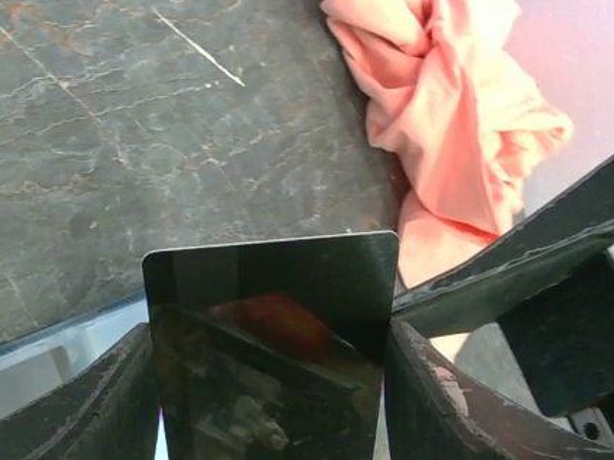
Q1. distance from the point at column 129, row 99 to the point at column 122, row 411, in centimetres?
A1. 24.6

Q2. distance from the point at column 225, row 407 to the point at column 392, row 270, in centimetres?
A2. 5.1

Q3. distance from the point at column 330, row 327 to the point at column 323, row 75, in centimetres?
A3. 32.8

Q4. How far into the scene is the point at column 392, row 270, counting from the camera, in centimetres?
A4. 13.4

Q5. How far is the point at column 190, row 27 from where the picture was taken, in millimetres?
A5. 359

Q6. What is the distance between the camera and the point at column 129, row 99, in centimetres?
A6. 32.0

